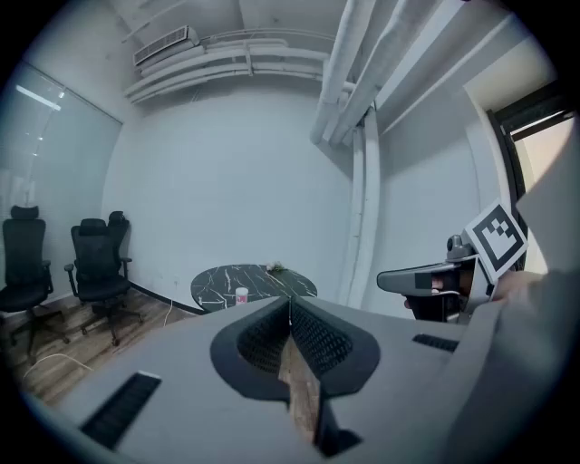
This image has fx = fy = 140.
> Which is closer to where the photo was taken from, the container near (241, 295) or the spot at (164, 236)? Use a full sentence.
Between the container near (241, 295) and the spot at (164, 236), the one closer to the camera is the container near (241, 295).
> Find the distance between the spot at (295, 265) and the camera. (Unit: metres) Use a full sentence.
The spot at (295, 265) has a depth from the camera of 1.37 metres.
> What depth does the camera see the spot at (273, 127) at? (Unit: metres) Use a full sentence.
From the viewpoint of this photo, the spot at (273, 127) is 1.35 metres away.
